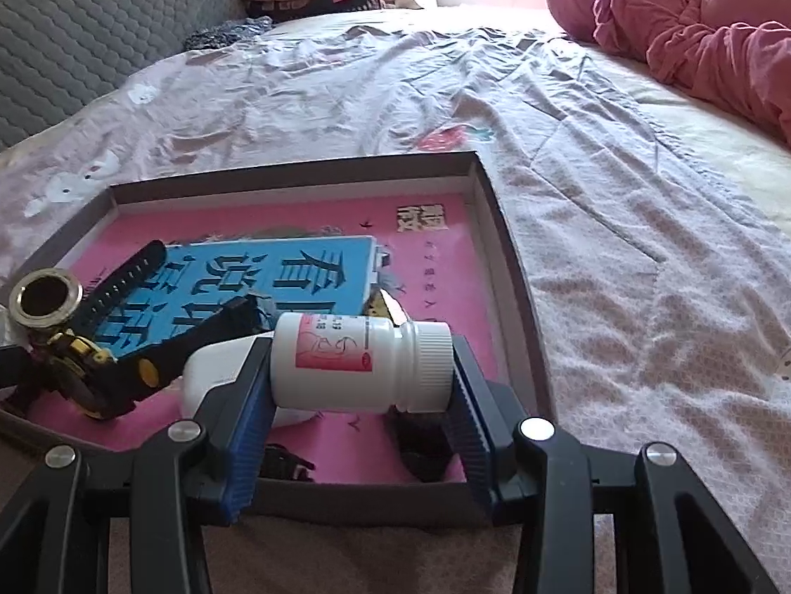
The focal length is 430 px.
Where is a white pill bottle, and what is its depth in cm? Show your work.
Location: (364, 364)
Opposite edges: (271, 360), (454, 368)
Apparent span = √((454 − 271)² + (368 − 360)²) = 183 px
Actual span ≈ 4.5 cm
Depth = focal length × actual span ÷ apparent span = 430 × 4.5 ÷ 183 = 10.6 cm
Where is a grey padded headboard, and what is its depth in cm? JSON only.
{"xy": [43, 31], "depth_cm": 73.1}
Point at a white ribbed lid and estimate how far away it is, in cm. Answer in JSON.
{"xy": [430, 390], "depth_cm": 10.1}
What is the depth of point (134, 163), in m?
0.432
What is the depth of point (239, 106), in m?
0.560
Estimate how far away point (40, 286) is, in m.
0.184
